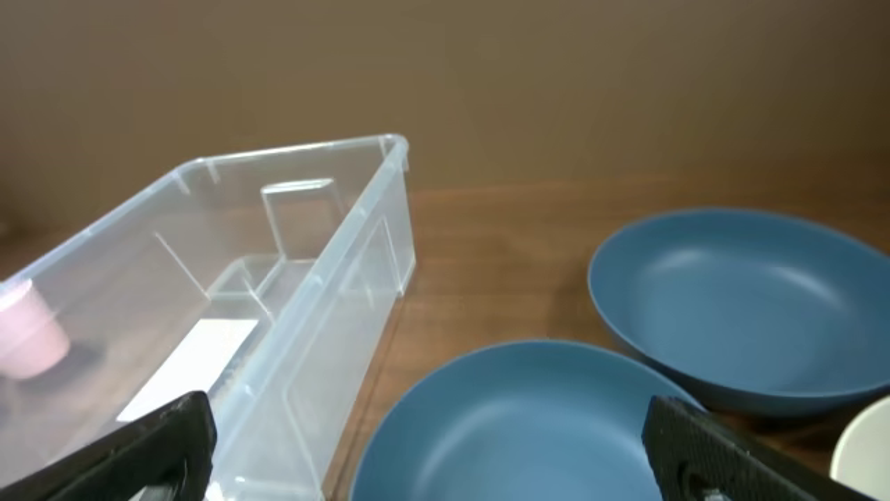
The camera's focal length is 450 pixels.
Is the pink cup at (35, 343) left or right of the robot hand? My answer: left.
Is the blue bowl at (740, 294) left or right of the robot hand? My answer: right.
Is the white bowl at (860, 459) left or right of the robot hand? My answer: right.
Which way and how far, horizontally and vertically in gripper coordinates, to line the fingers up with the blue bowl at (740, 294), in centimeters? In the end effector's frame, pointing the fingers straight at the blue bowl at (740, 294) calls for a shift of 24.4 centimeters to the right and 11.5 centimeters down.
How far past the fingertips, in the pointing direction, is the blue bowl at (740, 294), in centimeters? Estimated 25.0 centimeters.
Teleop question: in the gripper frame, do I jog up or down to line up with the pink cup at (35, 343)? For pointing at the pink cup at (35, 343), the required vertical shift in the gripper's frame is down.
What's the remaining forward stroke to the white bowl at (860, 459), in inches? The white bowl at (860, 459): 3.5 inches.
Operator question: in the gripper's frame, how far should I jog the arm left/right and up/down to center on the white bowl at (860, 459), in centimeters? Shift 20.6 centimeters to the right and 11.5 centimeters down.
